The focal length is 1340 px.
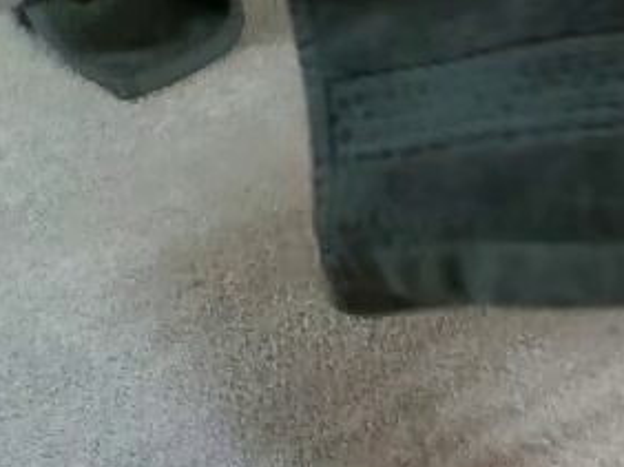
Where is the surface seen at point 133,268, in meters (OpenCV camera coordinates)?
(-0.074, 0.015, 0.558)

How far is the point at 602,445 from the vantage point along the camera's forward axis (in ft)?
1.650

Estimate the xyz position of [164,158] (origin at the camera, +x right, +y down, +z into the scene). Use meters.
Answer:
(-0.068, -0.035, 0.624)

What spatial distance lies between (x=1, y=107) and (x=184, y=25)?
0.343 feet

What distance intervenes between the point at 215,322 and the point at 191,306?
13mm

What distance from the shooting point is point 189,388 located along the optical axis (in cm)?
50.4

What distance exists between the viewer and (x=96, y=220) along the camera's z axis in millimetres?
582

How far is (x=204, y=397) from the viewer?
501 millimetres

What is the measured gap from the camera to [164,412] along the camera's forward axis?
19.41 inches

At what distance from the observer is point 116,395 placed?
0.497 metres

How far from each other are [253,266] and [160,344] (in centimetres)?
6.3

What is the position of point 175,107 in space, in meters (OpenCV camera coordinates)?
(-0.066, -0.062, 0.656)

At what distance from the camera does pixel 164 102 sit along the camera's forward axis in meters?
0.658

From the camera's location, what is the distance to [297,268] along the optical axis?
56.7cm

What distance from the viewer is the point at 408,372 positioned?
0.523 metres

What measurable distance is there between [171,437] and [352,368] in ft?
0.263
